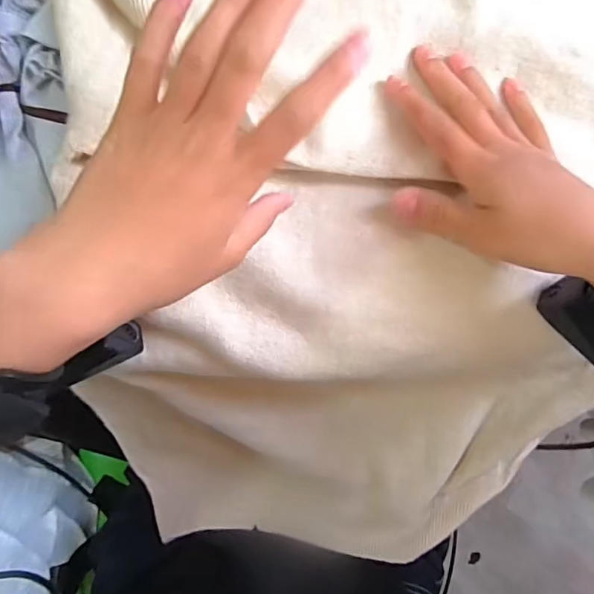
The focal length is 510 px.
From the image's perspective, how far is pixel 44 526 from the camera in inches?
19.89

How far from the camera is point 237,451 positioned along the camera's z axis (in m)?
0.422

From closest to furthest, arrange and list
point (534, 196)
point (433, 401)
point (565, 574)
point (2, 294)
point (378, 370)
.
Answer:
point (2, 294), point (534, 196), point (378, 370), point (433, 401), point (565, 574)

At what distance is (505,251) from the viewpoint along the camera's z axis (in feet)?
0.844

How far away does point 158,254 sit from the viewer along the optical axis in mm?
201

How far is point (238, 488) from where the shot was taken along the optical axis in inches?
16.75

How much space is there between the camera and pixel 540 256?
0.248 m

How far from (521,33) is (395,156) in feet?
0.341

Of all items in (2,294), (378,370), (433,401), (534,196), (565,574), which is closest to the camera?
(2,294)

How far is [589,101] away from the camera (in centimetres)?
29.7

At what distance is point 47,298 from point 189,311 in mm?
92

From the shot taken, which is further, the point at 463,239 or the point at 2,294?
the point at 463,239

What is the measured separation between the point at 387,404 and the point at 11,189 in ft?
0.916

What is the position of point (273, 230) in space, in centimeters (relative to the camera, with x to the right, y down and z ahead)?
(-1.2, -3.5, 29.1)

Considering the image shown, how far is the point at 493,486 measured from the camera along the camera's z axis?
412mm

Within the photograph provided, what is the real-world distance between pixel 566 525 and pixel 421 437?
0.850 meters

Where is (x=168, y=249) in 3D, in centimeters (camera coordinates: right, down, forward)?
(-4.8, -1.7, 20.2)

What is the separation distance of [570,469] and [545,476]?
0.055 metres

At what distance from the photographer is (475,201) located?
26.3 cm

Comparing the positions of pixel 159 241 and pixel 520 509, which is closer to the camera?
pixel 159 241

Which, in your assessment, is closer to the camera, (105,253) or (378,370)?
(105,253)

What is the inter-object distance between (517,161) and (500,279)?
0.233ft

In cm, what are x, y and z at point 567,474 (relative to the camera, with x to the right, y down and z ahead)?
(57.0, 37.7, 100.0)
